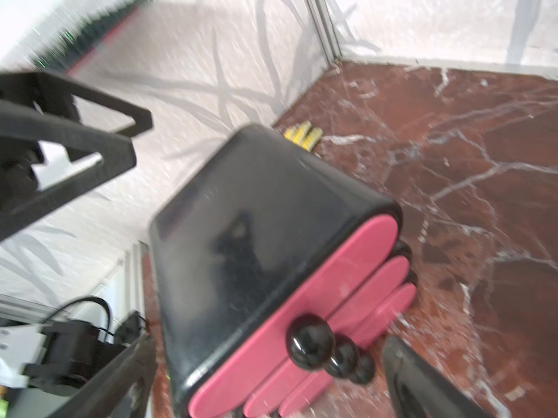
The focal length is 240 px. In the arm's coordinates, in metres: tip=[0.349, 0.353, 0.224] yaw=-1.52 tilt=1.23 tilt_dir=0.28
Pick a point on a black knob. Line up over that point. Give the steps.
Black knob: at (310, 337)
Spot straight below the gripper: (322, 367)
Offset right in the picture ≈ -0.001 m
Offset up in the picture ≈ 0.013 m
Picture right, in the arm's axes = (cos(yaw), sin(yaw)) = (cos(-1.52), sin(-1.52)) = (0.051, -0.999)
Picture up, in the arm's axes = (-sin(yaw), cos(yaw)) = (0.999, 0.051)
Move = offset right × picture right + offset up × picture up = -0.001 × (0.051, -0.999) + 0.013 × (0.999, 0.051) = (0.013, 0.002) m
New position = tip + move = (0.349, 0.353) + (0.013, 0.002) = (0.362, 0.355) m
Distance to move = √(0.013² + 0.002²) = 0.013 m
Lined up before moving (within 0.02 m)? 0.013 < 0.02, so yes
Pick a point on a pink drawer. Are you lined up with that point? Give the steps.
Pink drawer: at (361, 254)
Spot straight below the gripper: (322, 367)
Offset right in the picture ≈ 0.037 m
Offset up in the picture ≈ 0.053 m
Picture right, in the arm's axes = (cos(yaw), sin(yaw)) = (cos(-1.52), sin(-1.52)) = (0.051, -0.999)
Picture up, in the arm's axes = (-sin(yaw), cos(yaw)) = (0.999, 0.051)
Move = offset right × picture right + offset up × picture up = 0.037 × (0.051, -0.999) + 0.053 × (0.999, 0.051) = (0.055, -0.034) m
New position = tip + move = (0.349, 0.353) + (0.055, -0.034) = (0.404, 0.319) m
Distance to move = √(0.055² + (-0.034)²) = 0.065 m
Lined up (within 0.02 m)? 0.065 ≥ 0.02, so no
